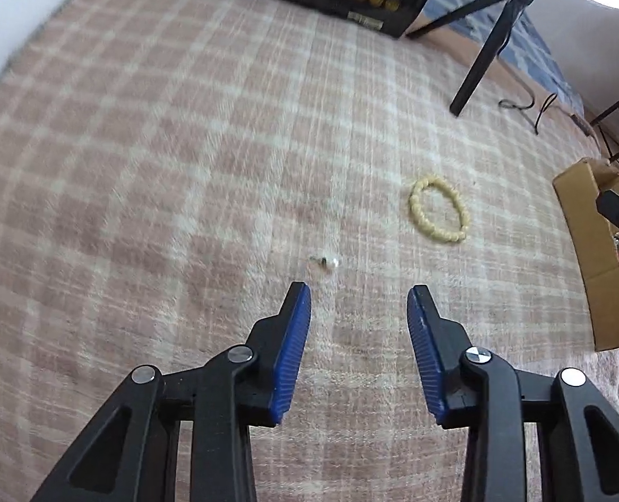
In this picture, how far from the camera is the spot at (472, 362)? Roughly 0.068 m.
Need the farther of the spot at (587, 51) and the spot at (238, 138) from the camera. The spot at (587, 51).
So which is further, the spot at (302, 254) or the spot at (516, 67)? The spot at (516, 67).
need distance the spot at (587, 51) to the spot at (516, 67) Roughly 1.517 m.
